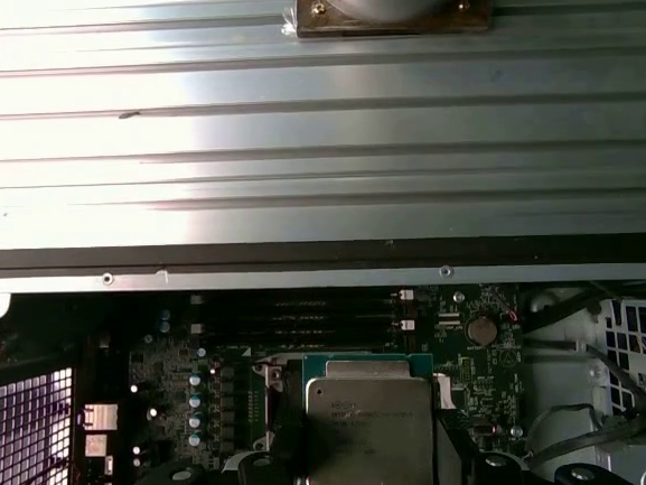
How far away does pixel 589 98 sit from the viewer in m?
0.351

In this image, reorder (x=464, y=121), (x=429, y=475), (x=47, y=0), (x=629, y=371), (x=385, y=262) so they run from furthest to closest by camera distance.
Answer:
(x=47, y=0) > (x=464, y=121) > (x=629, y=371) > (x=385, y=262) > (x=429, y=475)

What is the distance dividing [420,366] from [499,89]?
11.50 inches

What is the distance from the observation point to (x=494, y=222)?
34.7cm

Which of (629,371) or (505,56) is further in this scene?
(505,56)

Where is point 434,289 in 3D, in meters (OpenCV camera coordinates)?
(0.082, 0.034, 0.322)

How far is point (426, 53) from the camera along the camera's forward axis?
1.194ft

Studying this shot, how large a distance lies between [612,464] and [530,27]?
32.7cm

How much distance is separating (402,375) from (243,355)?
0.207m

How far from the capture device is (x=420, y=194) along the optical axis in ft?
1.155

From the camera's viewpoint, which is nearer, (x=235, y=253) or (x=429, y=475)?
(x=429, y=475)

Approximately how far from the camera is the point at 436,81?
36.0 cm

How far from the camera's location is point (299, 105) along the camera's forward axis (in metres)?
0.365

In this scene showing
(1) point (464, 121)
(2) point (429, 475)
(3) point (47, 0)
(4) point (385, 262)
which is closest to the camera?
(2) point (429, 475)

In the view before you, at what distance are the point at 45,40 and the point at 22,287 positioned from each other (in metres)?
0.306

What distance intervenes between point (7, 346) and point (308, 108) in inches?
10.26

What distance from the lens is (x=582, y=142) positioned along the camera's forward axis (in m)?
0.347

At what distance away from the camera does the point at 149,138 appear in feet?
1.215

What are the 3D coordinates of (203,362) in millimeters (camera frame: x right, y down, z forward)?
(-87, 88, 326)

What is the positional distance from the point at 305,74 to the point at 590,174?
0.246m

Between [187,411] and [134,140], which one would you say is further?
[134,140]

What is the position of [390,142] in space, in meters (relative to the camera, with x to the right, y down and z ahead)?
(0.055, -0.081, 0.357)

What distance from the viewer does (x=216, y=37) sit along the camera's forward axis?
377 mm
